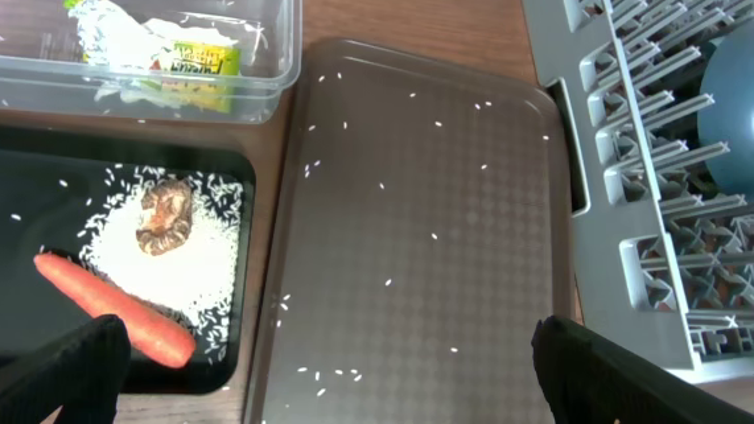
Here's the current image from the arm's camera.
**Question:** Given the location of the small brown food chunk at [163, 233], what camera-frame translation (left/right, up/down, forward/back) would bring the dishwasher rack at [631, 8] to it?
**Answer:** 17.6 in left, 8.8 in down, 4.4 in back

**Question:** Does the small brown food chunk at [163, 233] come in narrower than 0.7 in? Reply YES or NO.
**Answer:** NO

